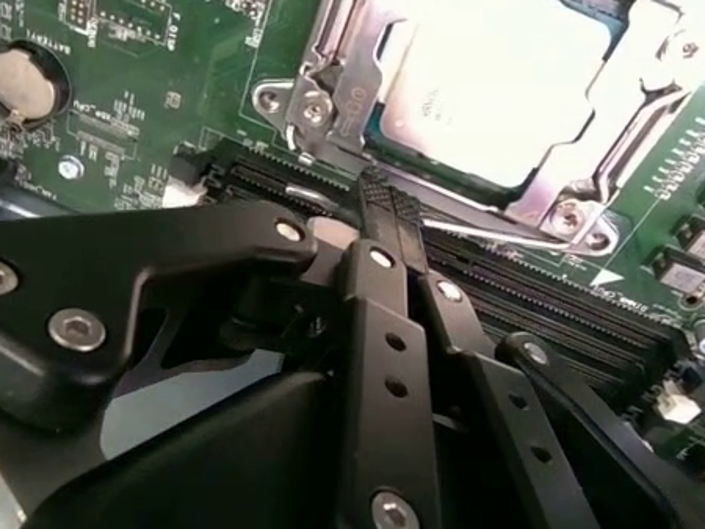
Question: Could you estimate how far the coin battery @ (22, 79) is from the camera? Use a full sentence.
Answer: From where the picture was taken, the coin battery @ (22, 79) is about 6.5 inches away.

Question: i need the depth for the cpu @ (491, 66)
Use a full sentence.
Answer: Measured from the camera, the cpu @ (491, 66) is 5.5 inches away.

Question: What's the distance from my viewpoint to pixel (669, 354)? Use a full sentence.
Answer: From the lens, pixel (669, 354) is about 6.7 inches away.

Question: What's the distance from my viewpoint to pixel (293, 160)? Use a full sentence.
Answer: Pixel (293, 160) appears at a camera distance of 6.7 inches.

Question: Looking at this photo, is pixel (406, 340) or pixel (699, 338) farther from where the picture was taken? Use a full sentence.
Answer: Of pixel (406, 340) and pixel (699, 338), the one with the larger depth is pixel (699, 338).

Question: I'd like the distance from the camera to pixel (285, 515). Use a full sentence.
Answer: The camera's distance to pixel (285, 515) comes out to 2.6 inches.

